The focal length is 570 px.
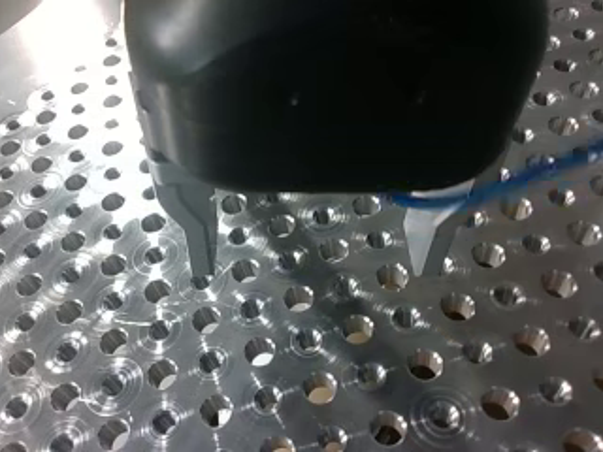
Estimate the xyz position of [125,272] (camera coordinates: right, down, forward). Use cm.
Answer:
(-5.7, 1.5, 18.3)

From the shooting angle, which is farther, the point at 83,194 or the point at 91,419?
the point at 83,194

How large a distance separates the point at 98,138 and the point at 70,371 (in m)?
0.099

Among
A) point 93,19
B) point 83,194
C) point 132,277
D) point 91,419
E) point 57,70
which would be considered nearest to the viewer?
point 91,419

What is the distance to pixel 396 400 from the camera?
14.8 cm

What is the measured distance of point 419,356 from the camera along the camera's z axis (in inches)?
6.20

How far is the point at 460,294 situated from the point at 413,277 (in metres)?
0.014

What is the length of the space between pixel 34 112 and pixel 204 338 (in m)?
0.139

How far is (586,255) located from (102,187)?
0.161 metres

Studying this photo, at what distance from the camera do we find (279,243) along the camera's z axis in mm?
183

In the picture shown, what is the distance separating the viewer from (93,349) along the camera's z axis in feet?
0.549

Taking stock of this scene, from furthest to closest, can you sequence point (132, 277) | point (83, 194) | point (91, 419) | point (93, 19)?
point (93, 19) → point (83, 194) → point (132, 277) → point (91, 419)

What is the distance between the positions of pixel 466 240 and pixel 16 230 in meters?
0.153

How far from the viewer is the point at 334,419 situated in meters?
0.147

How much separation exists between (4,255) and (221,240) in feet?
0.253

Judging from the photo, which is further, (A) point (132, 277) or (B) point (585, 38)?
(B) point (585, 38)

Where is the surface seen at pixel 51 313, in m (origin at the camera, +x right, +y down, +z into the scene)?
(-0.079, 0.028, 0.177)

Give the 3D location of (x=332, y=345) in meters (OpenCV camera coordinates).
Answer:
(0.009, 0.033, 0.160)

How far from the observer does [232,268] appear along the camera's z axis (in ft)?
0.590

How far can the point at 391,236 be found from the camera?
18.0 cm

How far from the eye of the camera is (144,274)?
0.597ft

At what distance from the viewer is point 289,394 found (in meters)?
0.152

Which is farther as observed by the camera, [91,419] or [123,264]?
[123,264]
